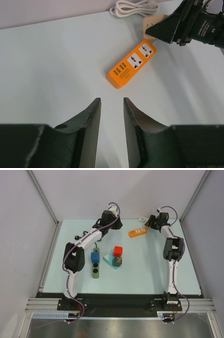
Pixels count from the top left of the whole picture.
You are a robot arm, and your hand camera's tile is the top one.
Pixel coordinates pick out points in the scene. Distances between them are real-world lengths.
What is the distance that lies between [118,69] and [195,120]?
0.936ft

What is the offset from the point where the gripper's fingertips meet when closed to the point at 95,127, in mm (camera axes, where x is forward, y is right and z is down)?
(-52, -11, 13)

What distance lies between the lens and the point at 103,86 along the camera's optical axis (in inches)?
13.35

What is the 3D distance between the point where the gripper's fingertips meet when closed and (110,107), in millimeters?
186

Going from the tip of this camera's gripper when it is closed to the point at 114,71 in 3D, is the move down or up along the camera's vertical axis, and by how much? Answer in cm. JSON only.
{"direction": "up", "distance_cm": 5.0}

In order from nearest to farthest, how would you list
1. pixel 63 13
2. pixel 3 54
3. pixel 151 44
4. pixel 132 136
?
1. pixel 132 136
2. pixel 3 54
3. pixel 63 13
4. pixel 151 44

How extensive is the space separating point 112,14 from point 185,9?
0.20m

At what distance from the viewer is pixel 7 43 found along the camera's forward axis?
29.2cm

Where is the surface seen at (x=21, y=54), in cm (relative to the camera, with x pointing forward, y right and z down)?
(29.6, -20.1, -6.6)

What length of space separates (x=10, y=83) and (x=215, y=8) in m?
0.71

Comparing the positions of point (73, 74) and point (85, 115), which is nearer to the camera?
point (85, 115)

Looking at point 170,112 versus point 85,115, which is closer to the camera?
point 85,115

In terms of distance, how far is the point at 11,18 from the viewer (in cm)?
27.8

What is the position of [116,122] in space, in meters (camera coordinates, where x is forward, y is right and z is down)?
(0.328, 0.008, 0.090)

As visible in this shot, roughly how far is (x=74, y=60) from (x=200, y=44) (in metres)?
0.45

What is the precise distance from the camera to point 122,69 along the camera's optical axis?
0.33 meters

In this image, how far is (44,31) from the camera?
324mm

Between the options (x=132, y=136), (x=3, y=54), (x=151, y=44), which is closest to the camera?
(x=132, y=136)

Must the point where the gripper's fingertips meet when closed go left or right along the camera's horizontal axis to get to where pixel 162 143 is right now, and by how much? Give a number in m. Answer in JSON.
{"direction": "right", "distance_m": 0.016}

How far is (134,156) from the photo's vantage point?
7.3 cm

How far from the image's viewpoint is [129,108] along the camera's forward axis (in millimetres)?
110

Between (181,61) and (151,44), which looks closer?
(151,44)

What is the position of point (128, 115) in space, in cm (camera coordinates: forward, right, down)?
(9.9, 1.1, 2.2)

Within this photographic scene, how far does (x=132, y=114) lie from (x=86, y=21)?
344 millimetres

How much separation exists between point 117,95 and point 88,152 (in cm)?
27.4

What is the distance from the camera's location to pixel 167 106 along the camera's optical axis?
1.261ft

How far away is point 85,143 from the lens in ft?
0.21
